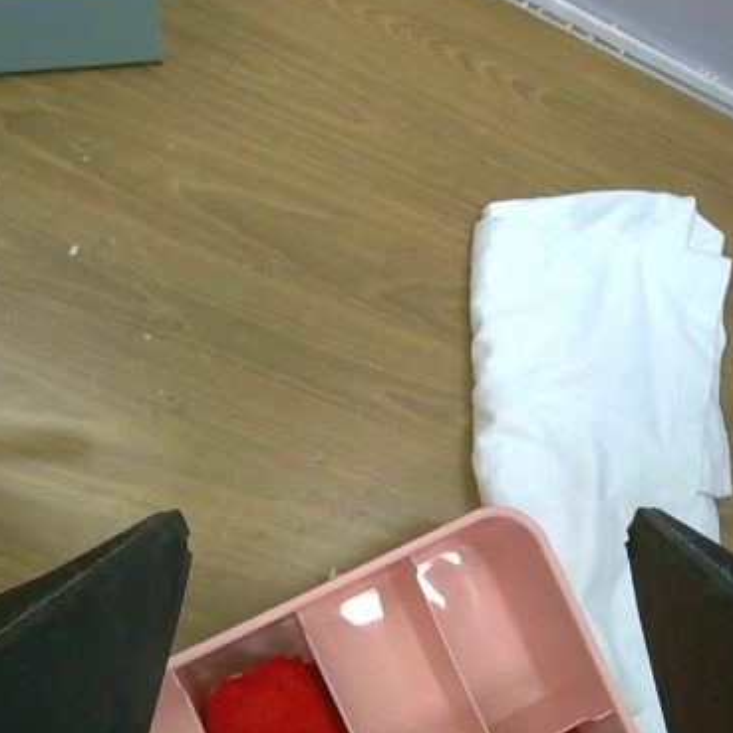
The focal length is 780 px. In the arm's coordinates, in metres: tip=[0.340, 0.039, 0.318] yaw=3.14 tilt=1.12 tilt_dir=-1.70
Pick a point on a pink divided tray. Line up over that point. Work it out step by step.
Pink divided tray: pixel (453, 650)
Where the gripper would land: (295, 583)
Gap right in the picture ≈ 0.089 m
Gap up in the picture ≈ -0.038 m
Picture right, in the arm's axes = (cos(yaw), sin(yaw)) = (cos(3.14), sin(3.14)) = (-1.000, 0.002)
Picture up, in the arm's axes = (-sin(yaw), cos(yaw)) = (-0.002, -1.000)
Move = gap right × picture right + gap up × picture up = 0.089 × (-1.000, 0.002) + (-0.038) × (-0.002, -1.000) = (-0.089, 0.038) m
New position = tip + move = (0.340, 0.039) + (-0.089, 0.038) = (0.251, 0.077) m
Distance to move = √((-0.089)² + 0.038²) = 0.097 m
Lined up already (within 0.02 m)? 0.097 ≥ 0.02, so no
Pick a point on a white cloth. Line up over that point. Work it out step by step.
White cloth: pixel (598, 287)
Where the gripper would land: (295, 583)
Gap right in the picture ≈ 0.179 m
Gap up in the picture ≈ 0.179 m
Picture right, in the arm's axes = (cos(yaw), sin(yaw)) = (cos(3.14), sin(3.14)) = (-1.000, 0.002)
Picture up, in the arm's axes = (-sin(yaw), cos(yaw)) = (-0.002, -1.000)
Move = gap right × picture right + gap up × picture up = 0.179 × (-1.000, 0.002) + 0.179 × (-0.002, -1.000) = (-0.179, -0.179) m
New position = tip + move = (0.340, 0.039) + (-0.179, -0.179) = (0.161, -0.140) m
Distance to move = √((-0.179)² + (-0.179)²) = 0.253 m
Lined up already (within 0.02 m)? 0.253 ≥ 0.02, so no
